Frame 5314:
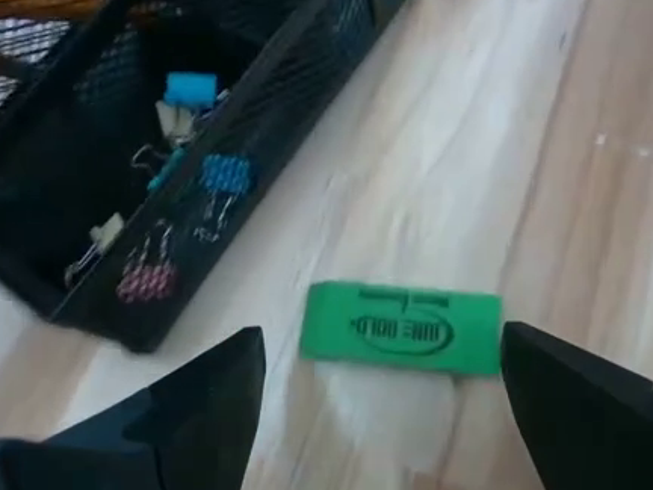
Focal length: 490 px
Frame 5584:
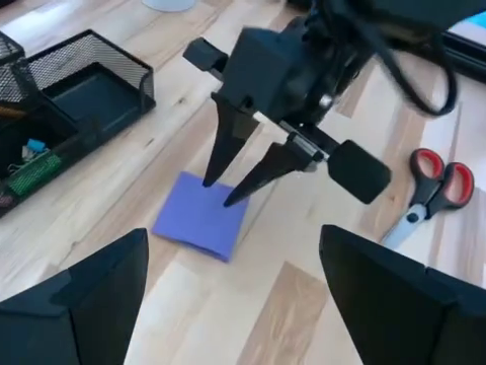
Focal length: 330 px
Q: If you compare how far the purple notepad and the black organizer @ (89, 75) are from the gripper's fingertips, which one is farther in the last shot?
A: The black organizer
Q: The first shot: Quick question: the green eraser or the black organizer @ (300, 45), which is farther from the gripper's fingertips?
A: The black organizer
